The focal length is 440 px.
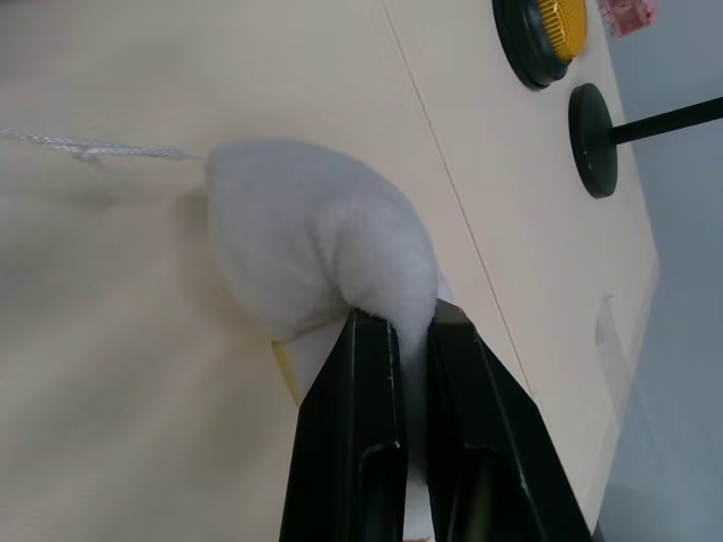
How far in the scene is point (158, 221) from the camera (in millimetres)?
127

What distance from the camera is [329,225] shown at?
0.278ft

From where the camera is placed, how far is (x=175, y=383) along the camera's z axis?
0.129 m

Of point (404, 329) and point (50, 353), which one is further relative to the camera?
point (50, 353)

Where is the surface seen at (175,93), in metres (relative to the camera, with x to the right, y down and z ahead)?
(-0.058, -0.054, 0.137)

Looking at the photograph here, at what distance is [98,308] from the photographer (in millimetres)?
119

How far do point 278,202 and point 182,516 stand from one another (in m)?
0.097

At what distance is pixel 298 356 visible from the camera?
4.25 inches

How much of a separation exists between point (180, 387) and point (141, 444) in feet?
0.058

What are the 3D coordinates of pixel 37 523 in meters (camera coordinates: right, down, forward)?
(-0.077, 0.061, 0.105)

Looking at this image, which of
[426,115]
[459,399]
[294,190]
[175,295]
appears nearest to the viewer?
[459,399]

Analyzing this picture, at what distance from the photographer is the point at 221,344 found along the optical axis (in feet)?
0.448

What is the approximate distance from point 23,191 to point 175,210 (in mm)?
36

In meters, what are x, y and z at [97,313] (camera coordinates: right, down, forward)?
(-0.071, 0.012, 0.119)

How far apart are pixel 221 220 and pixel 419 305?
5.8 centimetres

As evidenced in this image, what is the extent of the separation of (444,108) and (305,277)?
0.663ft

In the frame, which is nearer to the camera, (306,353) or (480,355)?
(480,355)

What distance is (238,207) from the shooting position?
0.105 m

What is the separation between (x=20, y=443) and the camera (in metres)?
0.105

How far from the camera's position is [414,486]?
0.075m

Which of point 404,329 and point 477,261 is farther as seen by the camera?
point 477,261

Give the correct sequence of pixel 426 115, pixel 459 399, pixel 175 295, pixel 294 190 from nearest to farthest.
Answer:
1. pixel 459 399
2. pixel 294 190
3. pixel 175 295
4. pixel 426 115
